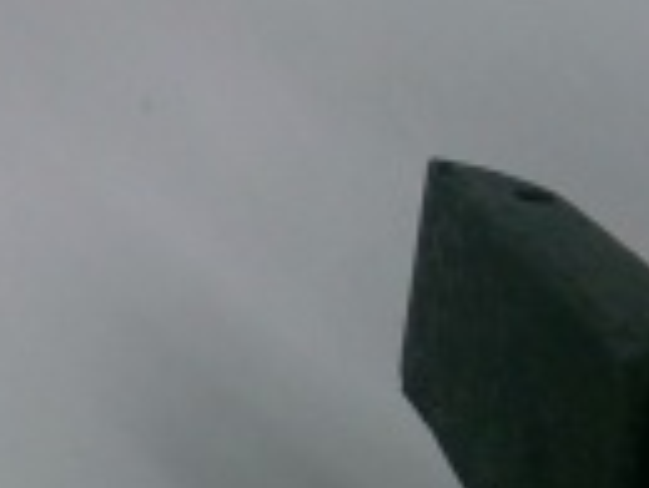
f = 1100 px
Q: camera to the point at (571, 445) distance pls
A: 8.4 cm
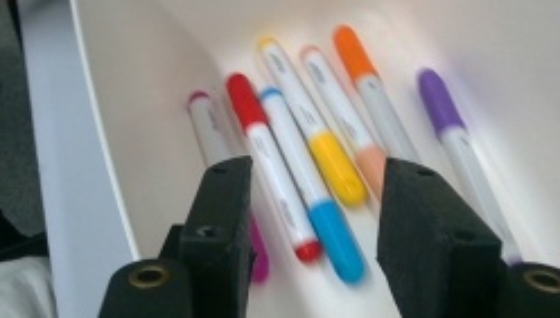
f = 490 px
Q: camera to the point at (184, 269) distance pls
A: 7.0 cm
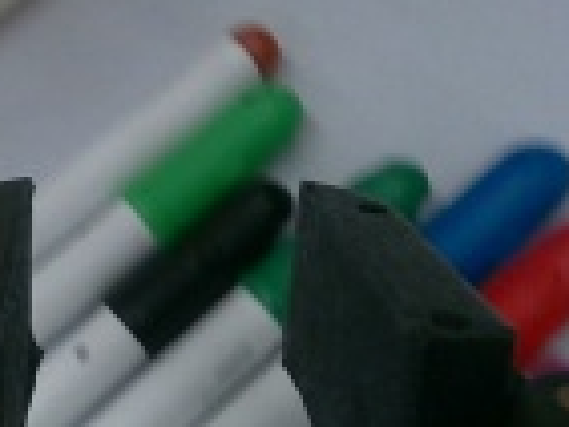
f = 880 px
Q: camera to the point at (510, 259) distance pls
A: 19.2 cm
